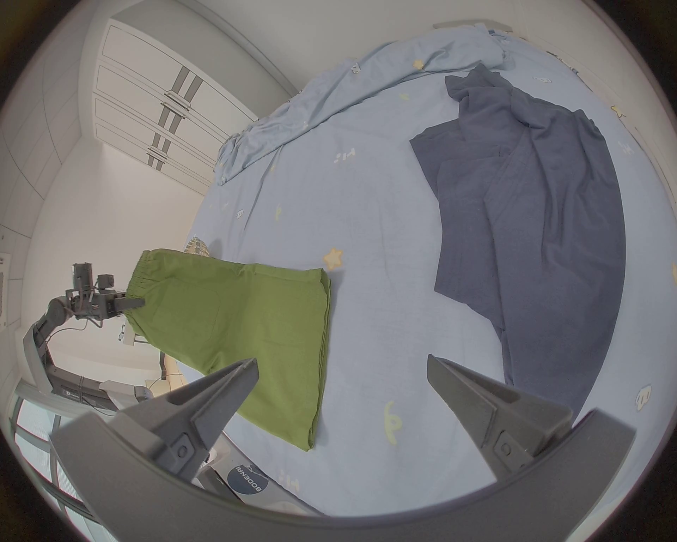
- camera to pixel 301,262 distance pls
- 32.1 cm.
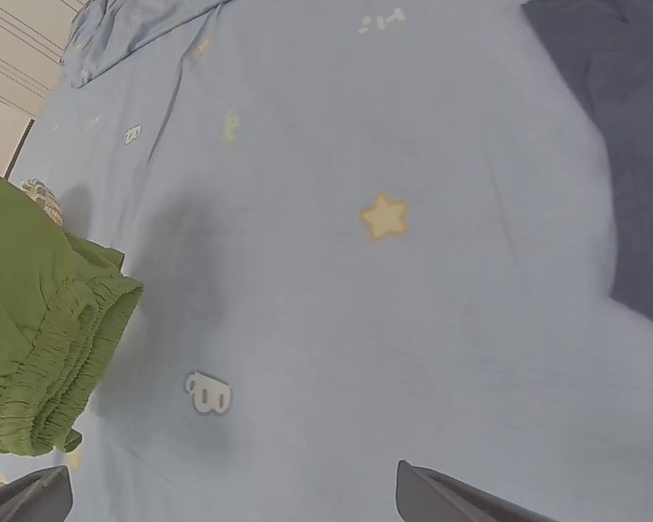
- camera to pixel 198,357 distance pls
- 28.7 cm.
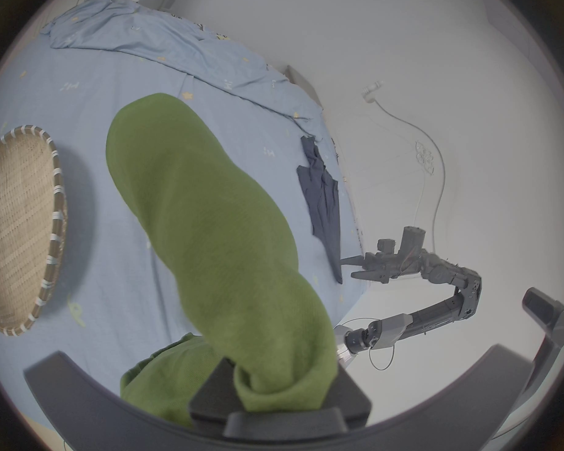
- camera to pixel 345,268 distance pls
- 72.4 cm.
